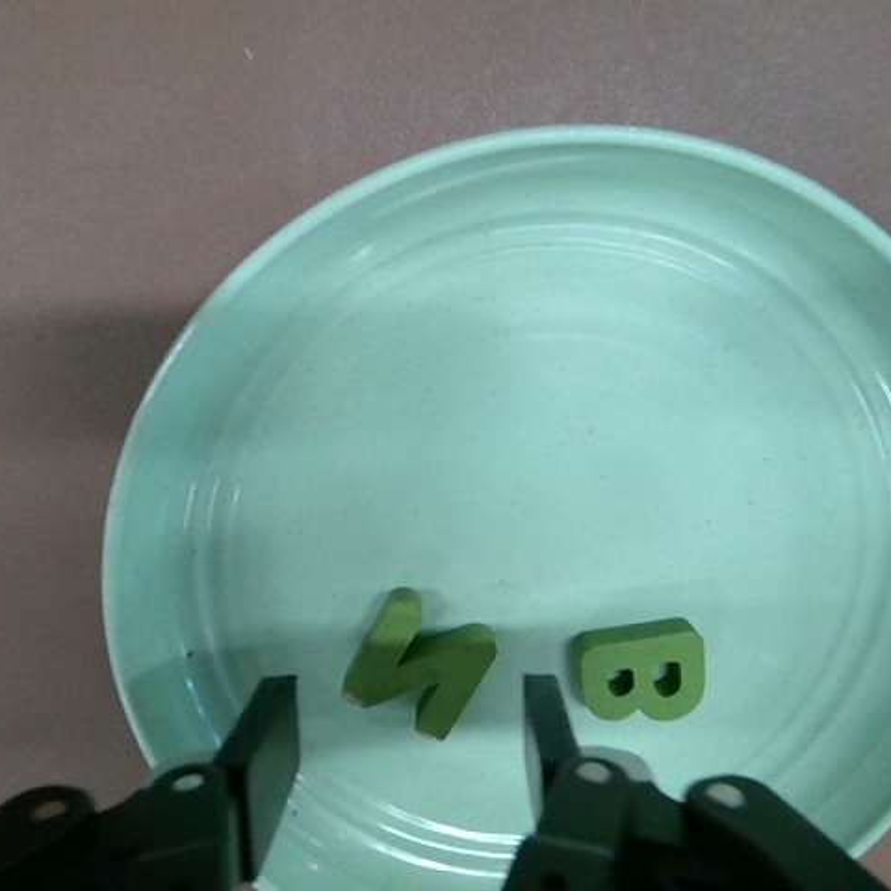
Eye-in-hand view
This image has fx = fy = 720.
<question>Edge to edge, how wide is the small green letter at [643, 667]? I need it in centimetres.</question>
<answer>3.1 cm</answer>
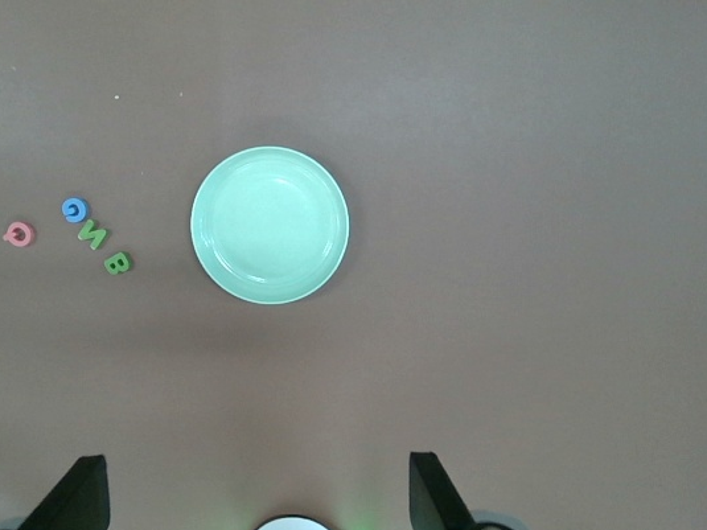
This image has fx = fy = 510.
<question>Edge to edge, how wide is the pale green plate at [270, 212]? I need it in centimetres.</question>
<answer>19.8 cm</answer>
